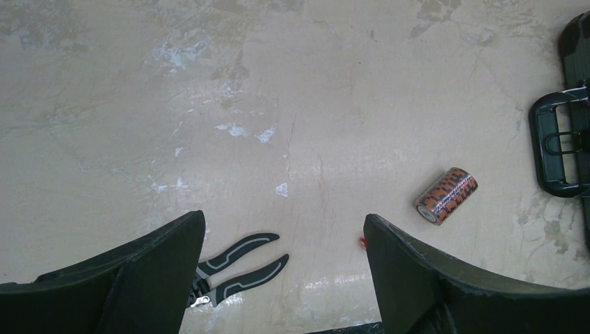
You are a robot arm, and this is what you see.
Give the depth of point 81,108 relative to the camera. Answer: 353 millimetres
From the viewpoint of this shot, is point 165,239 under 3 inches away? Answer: no
